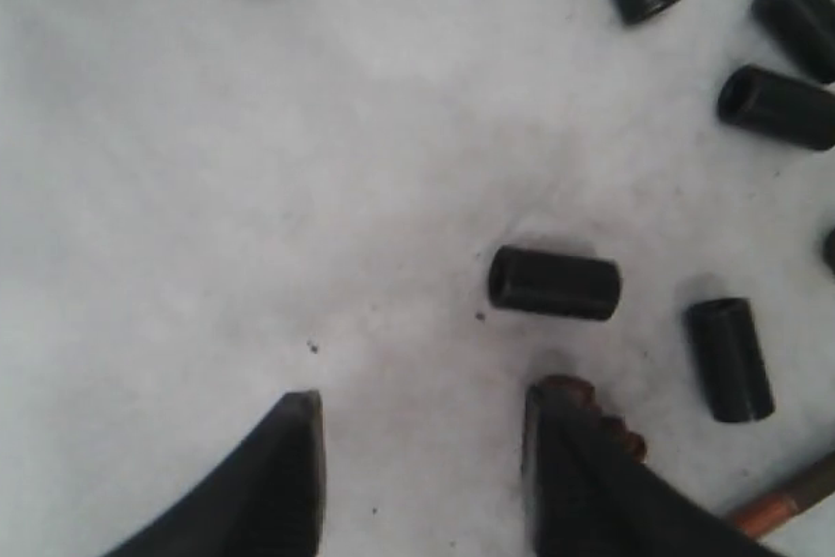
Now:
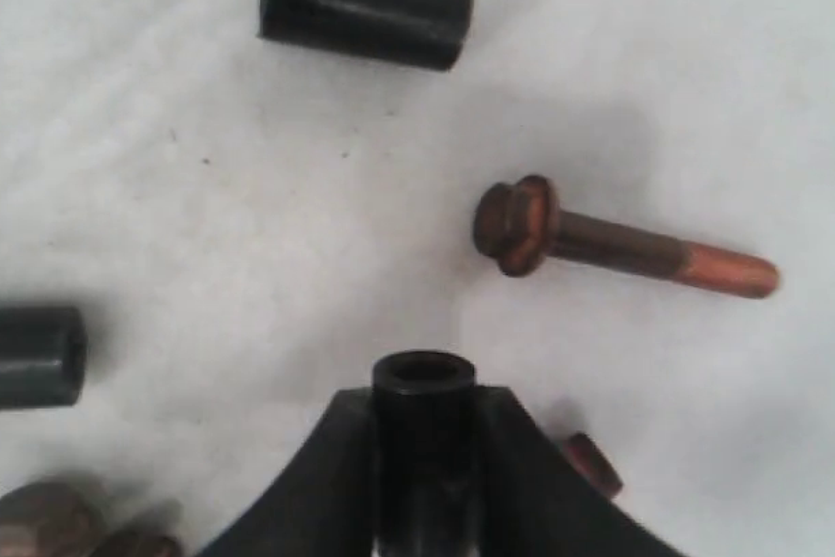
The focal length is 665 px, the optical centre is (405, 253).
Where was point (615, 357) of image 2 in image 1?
out of view
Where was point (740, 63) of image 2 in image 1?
out of view
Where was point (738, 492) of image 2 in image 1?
out of view
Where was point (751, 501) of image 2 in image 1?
out of view
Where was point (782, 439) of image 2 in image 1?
out of view
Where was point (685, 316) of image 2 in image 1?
out of view
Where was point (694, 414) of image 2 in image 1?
out of view
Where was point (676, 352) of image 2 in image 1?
out of view
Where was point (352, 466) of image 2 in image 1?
on the gripper
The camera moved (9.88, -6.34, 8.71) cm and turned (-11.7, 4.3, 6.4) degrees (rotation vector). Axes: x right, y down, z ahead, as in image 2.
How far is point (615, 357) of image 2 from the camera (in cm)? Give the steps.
Match in image 1: out of view, so can't triangulate
Depth by eye ≈ 13.8 cm
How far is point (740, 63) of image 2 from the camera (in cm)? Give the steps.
Match in image 1: out of view, so can't triangulate
Depth by eye ≈ 13.0 cm
